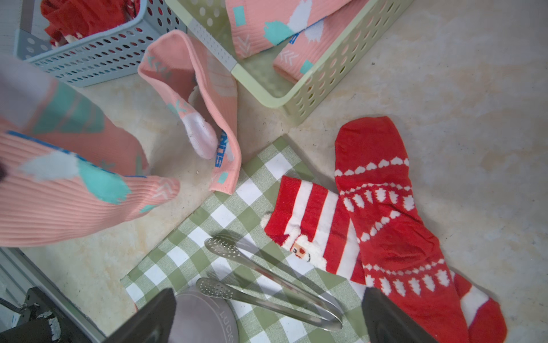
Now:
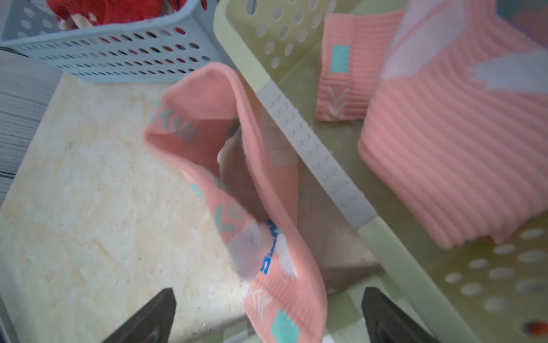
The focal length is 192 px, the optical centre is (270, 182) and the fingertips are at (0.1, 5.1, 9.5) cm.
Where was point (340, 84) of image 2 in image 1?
[243, 33]
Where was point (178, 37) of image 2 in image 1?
[138, 34]
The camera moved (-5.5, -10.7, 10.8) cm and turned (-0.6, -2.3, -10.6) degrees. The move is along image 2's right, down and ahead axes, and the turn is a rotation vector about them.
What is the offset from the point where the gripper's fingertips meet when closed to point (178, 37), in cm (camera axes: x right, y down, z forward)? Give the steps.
In image 1: (138, 34)
Lens distortion: small, but non-square pixels can throw off triangulation
Depth: about 15.0 cm
Right of the camera: about -7.2 cm
Down from the camera: about -10.5 cm
From the fingertips = (right, down, depth) - fingertips = (-7.2, -10.5, 15.0) - (0.1, 5.1, 9.5) = (-7.3, -15.6, 5.5) cm
If I closed now, would that point be between the fingertips? no
